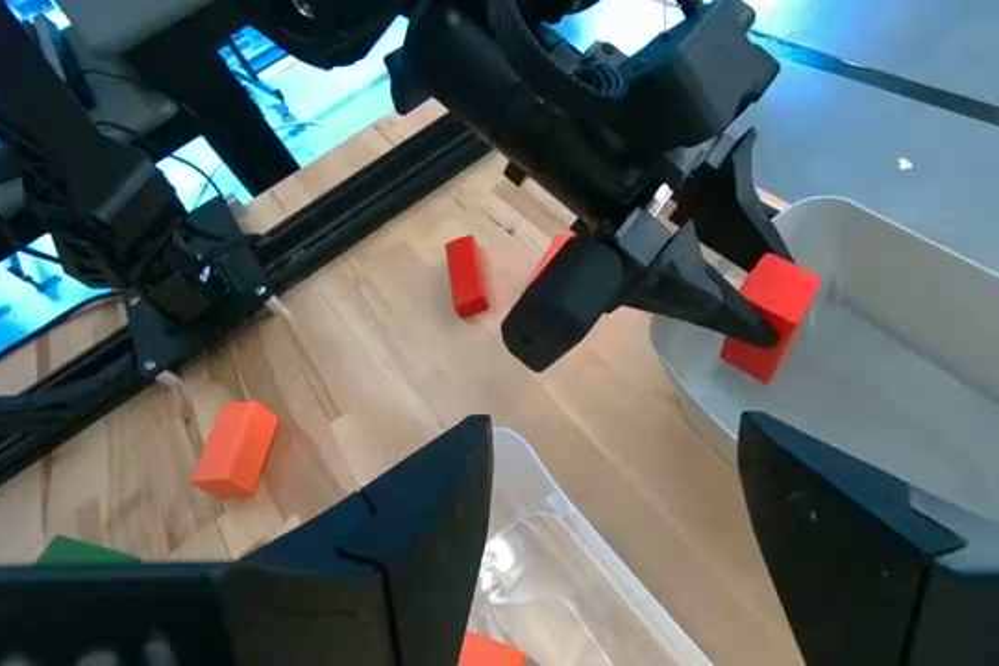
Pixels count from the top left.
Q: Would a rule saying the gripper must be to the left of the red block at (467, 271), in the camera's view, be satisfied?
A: no
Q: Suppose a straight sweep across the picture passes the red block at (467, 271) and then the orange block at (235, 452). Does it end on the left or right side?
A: left
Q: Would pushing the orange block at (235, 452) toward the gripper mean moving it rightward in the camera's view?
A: yes
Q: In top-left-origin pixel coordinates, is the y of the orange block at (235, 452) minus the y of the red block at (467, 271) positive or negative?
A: positive
